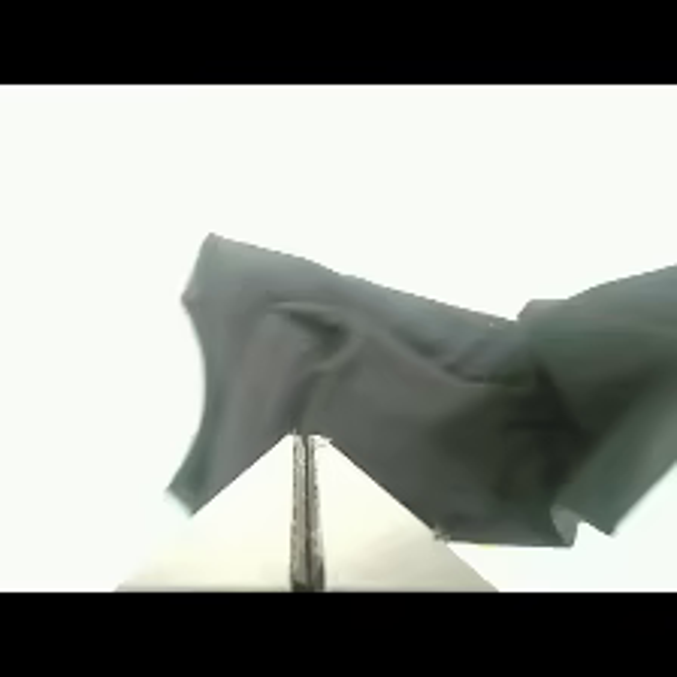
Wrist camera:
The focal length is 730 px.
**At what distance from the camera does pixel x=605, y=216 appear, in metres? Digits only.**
0.67

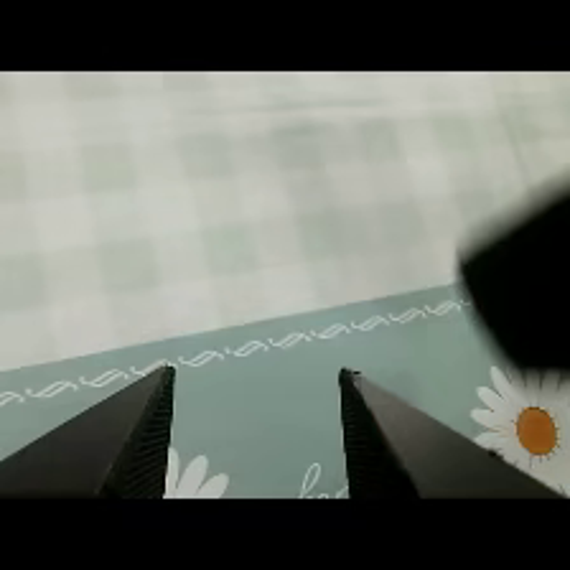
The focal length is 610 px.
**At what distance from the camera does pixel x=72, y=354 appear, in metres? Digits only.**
0.41

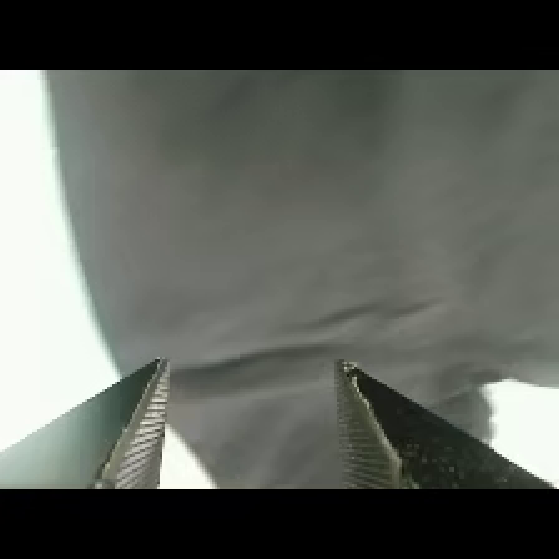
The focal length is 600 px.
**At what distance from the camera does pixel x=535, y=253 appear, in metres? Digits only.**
0.31

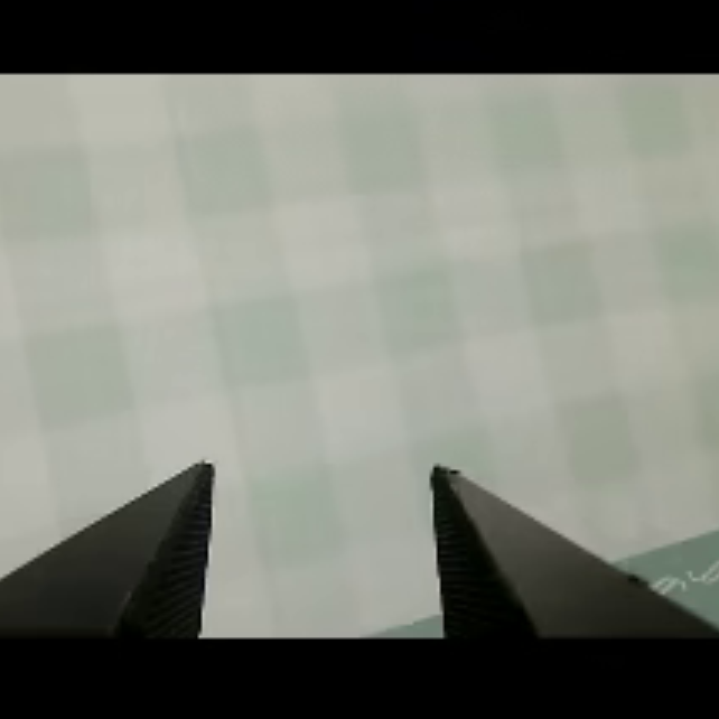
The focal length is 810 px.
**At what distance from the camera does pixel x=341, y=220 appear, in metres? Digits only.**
0.37

